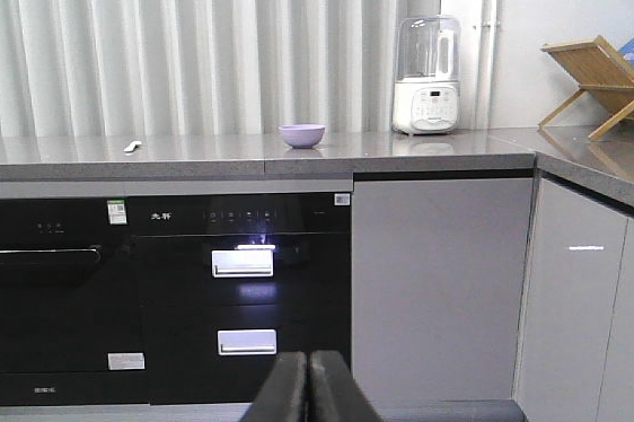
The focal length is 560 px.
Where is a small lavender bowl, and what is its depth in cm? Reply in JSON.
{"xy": [302, 137], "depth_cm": 155.7}
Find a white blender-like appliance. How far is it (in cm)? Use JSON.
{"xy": [424, 76], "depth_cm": 185.1}
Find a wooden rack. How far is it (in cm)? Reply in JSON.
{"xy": [597, 71], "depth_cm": 166.7}
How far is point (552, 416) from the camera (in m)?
1.371
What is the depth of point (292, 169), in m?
1.423
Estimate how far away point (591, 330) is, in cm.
116.3
